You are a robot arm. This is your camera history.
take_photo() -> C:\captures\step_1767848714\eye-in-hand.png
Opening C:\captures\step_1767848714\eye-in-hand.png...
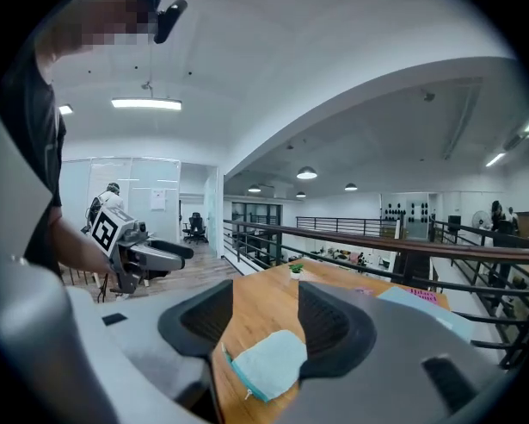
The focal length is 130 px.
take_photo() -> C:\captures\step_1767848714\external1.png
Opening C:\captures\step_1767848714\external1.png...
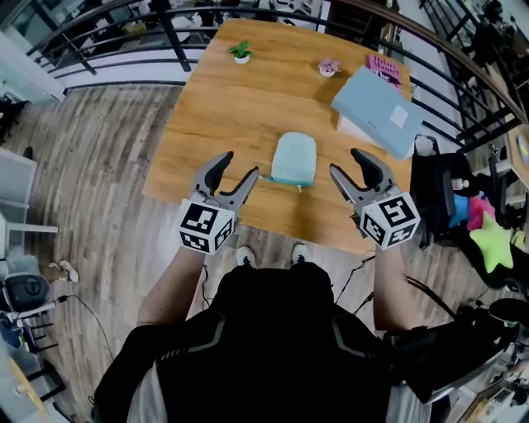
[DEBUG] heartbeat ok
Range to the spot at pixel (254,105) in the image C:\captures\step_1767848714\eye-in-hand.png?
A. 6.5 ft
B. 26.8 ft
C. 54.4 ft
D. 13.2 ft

A

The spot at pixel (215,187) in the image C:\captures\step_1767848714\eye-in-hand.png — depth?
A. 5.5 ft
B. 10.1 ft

B

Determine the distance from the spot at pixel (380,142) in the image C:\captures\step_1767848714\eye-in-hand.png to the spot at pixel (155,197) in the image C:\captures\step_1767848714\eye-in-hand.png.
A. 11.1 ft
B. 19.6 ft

B

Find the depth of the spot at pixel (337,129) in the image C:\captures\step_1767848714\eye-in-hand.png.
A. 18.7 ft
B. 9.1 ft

B

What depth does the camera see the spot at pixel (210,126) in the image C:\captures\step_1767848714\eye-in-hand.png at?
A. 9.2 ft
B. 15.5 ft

A

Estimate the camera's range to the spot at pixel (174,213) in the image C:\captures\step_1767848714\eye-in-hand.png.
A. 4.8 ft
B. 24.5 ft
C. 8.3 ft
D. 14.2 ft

C

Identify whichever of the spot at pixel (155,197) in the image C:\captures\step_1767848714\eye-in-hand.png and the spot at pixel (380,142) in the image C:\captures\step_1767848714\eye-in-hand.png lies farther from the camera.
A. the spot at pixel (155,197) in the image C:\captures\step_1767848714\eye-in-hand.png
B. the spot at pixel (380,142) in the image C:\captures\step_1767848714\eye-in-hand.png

B

